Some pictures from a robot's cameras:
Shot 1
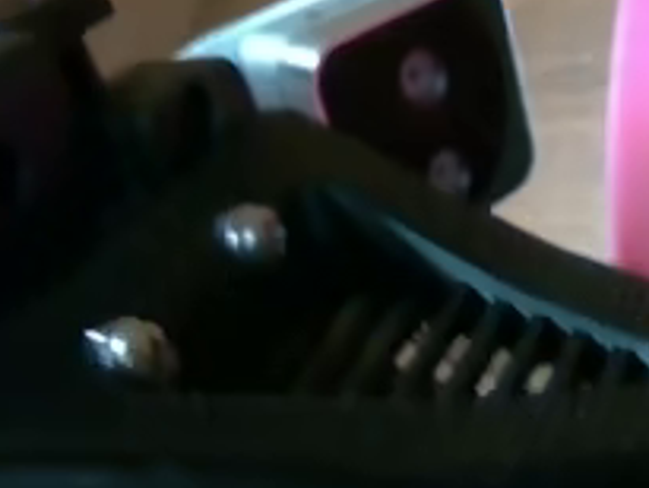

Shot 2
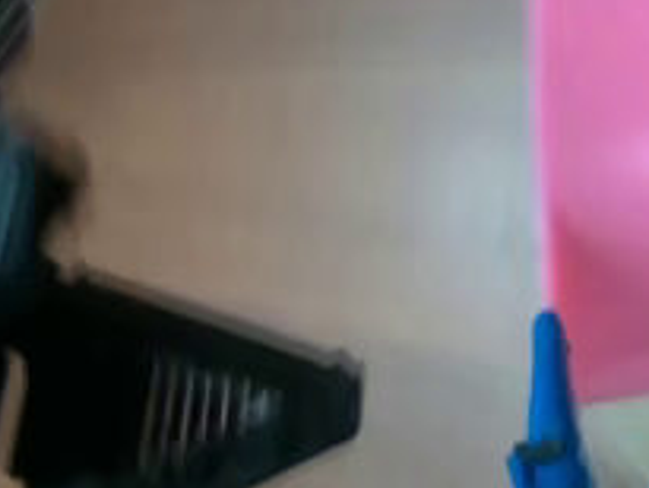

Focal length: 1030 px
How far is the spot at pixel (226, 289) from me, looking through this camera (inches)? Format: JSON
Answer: {"answer_in": 21}
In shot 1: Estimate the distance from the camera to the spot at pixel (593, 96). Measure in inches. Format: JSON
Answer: {"answer_in": 18}
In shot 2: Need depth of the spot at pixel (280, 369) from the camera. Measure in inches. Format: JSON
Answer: {"answer_in": 8}
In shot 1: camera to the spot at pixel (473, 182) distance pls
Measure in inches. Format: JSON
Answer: {"answer_in": 7}
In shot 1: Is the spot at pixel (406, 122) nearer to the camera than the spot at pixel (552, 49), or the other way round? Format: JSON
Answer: {"answer": "spot at pixel (406, 122)"}
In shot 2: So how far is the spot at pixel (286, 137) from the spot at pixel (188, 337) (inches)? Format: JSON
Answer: {"answer_in": 13}
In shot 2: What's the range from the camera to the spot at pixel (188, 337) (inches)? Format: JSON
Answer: {"answer_in": 9}
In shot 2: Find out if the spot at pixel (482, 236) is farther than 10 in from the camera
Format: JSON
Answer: {"answer": true}
